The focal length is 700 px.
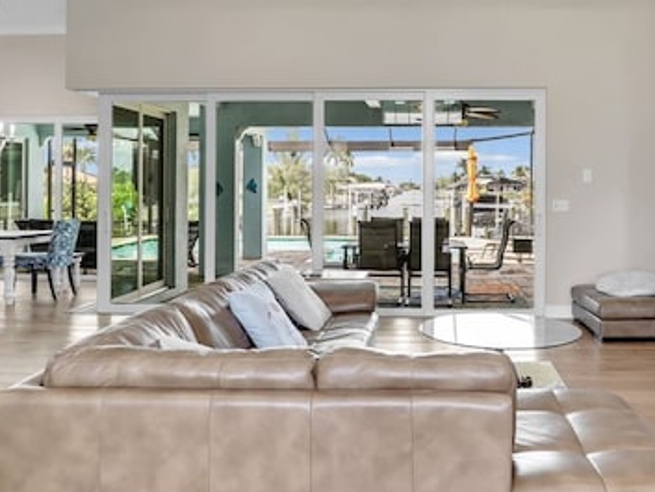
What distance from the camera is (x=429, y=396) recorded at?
2058 mm

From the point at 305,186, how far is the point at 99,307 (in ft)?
7.96

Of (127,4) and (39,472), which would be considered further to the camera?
(127,4)

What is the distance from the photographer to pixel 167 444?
7.02 ft

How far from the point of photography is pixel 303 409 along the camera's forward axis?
6.86 ft

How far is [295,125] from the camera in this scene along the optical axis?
22.9 ft

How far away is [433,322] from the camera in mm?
4461

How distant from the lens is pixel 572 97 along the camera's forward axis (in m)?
6.43

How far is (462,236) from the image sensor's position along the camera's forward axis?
681 centimetres

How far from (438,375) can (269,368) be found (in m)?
0.50

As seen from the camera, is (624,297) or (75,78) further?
(75,78)

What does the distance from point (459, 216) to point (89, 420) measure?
5.09m

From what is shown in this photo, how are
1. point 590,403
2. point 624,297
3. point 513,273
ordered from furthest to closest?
point 513,273 → point 624,297 → point 590,403

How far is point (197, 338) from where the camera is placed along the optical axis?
3.22 m

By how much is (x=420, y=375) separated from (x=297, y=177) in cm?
513

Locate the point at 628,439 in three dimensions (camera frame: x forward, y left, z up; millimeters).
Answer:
(2375, -1021, -652)

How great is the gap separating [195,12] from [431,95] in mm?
2425

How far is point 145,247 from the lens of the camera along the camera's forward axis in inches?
305

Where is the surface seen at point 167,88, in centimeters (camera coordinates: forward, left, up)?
(695, 155, 155)

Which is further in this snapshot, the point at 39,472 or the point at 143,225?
the point at 143,225

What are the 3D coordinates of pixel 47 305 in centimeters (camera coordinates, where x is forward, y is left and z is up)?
(800, 299, -61)

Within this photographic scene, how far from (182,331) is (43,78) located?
26.0 feet

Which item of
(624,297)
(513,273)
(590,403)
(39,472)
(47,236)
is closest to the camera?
(39,472)
